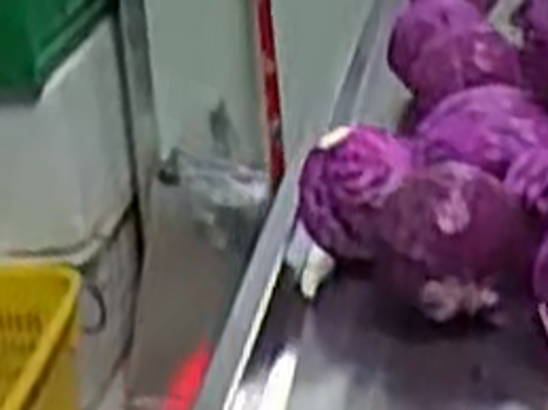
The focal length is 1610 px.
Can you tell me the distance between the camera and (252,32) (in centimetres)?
240.8

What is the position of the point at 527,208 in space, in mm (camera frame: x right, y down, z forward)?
(169, 2, 1066)

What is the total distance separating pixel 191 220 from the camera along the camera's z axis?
244.4cm

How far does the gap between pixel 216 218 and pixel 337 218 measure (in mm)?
1280

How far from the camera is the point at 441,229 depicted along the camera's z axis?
1.02m

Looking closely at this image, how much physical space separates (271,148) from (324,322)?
4.045 feet

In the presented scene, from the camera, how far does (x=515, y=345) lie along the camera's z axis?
3.472 feet

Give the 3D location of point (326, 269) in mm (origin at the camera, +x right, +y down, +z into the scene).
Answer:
(40, 48, 1201)

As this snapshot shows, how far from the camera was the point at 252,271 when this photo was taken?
2.38 meters

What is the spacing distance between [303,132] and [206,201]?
17.9 cm

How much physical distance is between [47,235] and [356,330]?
136.4 cm

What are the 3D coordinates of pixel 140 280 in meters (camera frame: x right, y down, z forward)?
(-0.204, 0.115, 2.506)

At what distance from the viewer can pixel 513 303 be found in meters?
1.08

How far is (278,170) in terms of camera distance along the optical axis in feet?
8.03

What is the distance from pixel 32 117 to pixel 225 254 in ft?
1.20

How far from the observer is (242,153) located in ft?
8.06

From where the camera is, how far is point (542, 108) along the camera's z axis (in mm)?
1152
